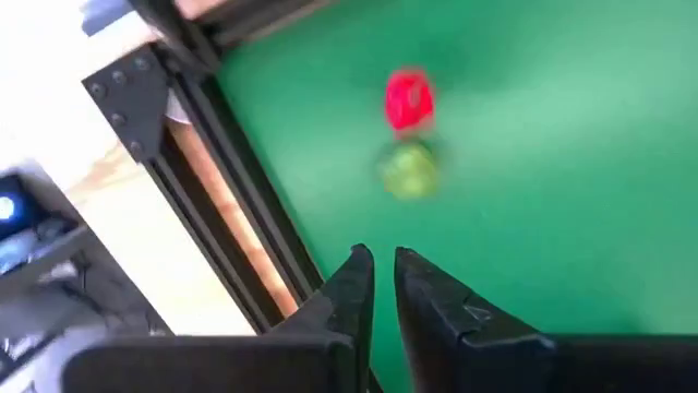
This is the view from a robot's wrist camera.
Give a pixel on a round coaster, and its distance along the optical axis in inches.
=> This photo doesn't show any round coaster.
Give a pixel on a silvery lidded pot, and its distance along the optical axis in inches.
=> I can't answer that: there isn't a silvery lidded pot in the photo.
